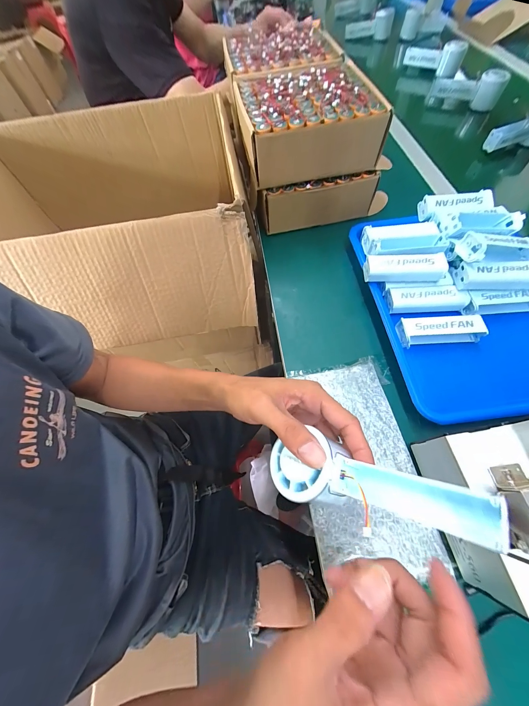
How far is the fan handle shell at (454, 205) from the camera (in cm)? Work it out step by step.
Endpoints: (417, 210), (493, 196)
True span ≈ 12.3 cm
Span in pixels = √((493 - 417)² + (210 - 196)²) = 77 px
Focal length ≈ 250 px
Distance = focal length × true span / span in pixels = 250 × 12.3 / 77 = 39.9 cm
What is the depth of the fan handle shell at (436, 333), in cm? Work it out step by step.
Endpoints: (397, 333), (487, 329)
True span ≈ 12.1 cm
Span in pixels = √((487 - 397)² + (333 - 329)²) = 90 px
Distance = focal length × true span / span in pixels = 250 × 12.1 / 90 = 33.6 cm
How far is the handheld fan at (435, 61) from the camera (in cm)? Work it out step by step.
Endpoints: (403, 58), (464, 58)
True span ≈ 16.5 cm
Span in pixels = 464 - 403 = 61 px
Distance = focal length × true span / span in pixels = 250 × 16.5 / 61 = 67.6 cm
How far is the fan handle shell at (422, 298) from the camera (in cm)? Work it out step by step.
Endpoints: (385, 301), (470, 297)
True span ≈ 12.1 cm
Span in pixels = √((470 - 385)² + (301 - 297)²) = 85 px
Distance = focal length × true span / span in pixels = 250 × 12.1 / 85 = 35.6 cm
